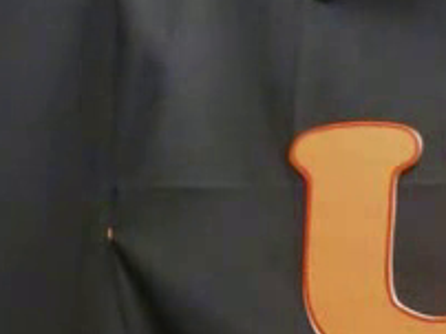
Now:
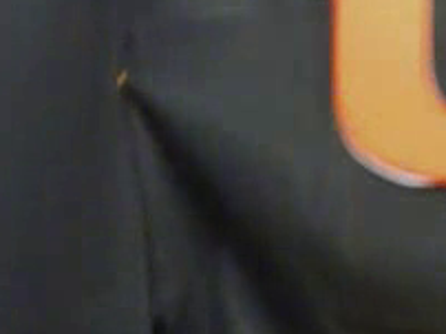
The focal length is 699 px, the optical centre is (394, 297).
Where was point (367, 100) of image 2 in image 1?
[333, 292]
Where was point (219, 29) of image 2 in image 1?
[201, 194]
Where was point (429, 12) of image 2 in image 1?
[393, 211]
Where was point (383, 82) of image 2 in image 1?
[348, 277]
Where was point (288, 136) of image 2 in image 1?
[261, 313]
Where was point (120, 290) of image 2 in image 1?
out of view
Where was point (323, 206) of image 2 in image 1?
out of view
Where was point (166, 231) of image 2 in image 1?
out of view
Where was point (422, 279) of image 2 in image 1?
out of view
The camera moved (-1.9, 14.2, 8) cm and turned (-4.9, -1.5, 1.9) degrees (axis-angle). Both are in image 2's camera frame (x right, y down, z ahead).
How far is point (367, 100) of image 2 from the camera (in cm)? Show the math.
In image 1: (333, 292)
Lens distortion: too large to triangulate
Depth by eye ≈ 65.6 cm
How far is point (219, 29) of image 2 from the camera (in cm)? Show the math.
In image 1: (201, 194)
Lens distortion: too large to triangulate
Depth by eye ≈ 72.6 cm
